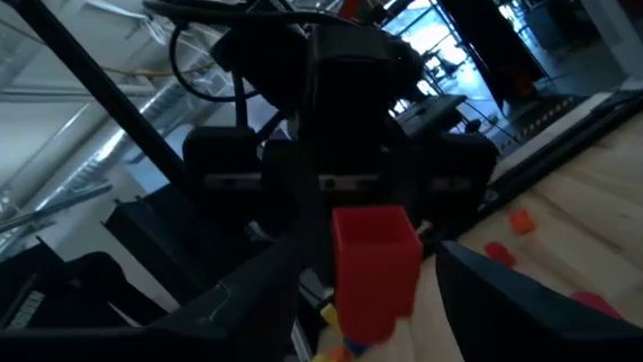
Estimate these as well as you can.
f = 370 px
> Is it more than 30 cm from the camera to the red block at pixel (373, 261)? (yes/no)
no
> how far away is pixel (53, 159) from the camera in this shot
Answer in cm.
about 419.8 cm
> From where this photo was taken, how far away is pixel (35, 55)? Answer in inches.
about 114.2 in
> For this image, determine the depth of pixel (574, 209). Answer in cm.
about 50.9 cm
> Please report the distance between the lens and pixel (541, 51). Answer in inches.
about 161.8 in
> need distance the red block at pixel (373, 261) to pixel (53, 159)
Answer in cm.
about 507.3 cm
